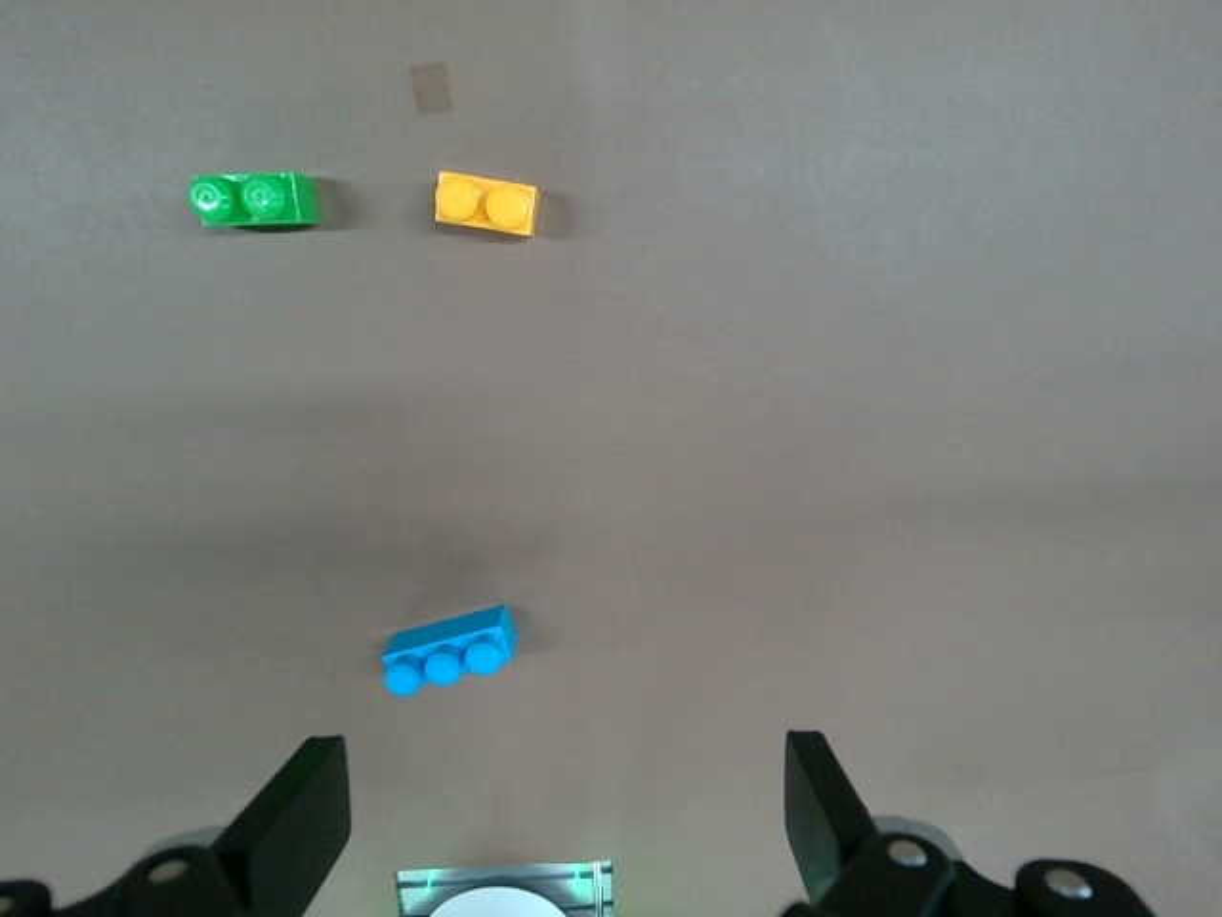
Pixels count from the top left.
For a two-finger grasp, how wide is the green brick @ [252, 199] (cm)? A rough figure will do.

Looks like 3 centimeters.

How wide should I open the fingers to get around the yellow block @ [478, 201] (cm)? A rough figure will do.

roughly 3 centimeters

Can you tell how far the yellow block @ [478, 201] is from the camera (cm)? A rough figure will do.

About 48 centimeters from the camera.

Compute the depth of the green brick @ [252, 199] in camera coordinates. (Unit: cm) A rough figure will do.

Maybe 46 centimeters.

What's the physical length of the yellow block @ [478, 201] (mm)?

About 63 millimeters.

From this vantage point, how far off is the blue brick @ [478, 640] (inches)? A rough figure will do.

22 inches from the camera.

